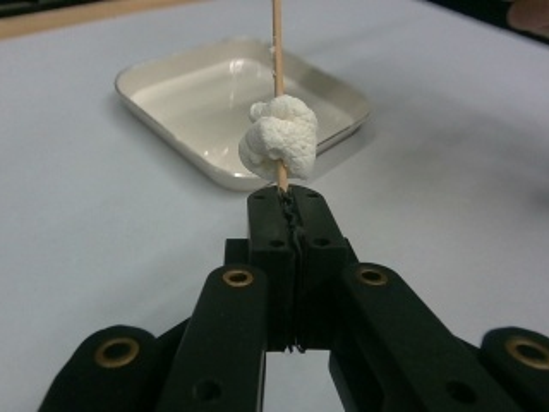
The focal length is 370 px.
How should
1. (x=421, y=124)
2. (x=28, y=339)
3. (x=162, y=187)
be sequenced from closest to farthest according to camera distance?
1. (x=28, y=339)
2. (x=162, y=187)
3. (x=421, y=124)

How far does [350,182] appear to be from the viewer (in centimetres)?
25.0

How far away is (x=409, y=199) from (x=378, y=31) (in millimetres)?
279

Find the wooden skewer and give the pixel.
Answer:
(278, 50)

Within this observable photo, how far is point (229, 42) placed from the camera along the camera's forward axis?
0.33 m

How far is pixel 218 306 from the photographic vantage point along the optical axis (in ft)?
0.21

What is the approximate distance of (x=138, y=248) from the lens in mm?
190

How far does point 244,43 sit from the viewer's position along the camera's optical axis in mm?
338

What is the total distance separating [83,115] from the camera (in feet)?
0.85

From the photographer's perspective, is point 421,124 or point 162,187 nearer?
point 162,187

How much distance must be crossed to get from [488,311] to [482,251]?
0.137 feet

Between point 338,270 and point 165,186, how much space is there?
0.547ft

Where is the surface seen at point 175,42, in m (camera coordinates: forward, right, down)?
(0.357, -0.097, -0.160)

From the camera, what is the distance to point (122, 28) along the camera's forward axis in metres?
0.36

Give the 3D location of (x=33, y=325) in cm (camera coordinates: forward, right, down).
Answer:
(15.4, -10.5, 5.2)

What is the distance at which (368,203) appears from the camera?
0.785 ft

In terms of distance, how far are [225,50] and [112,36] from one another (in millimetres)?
116

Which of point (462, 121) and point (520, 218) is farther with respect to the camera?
point (462, 121)
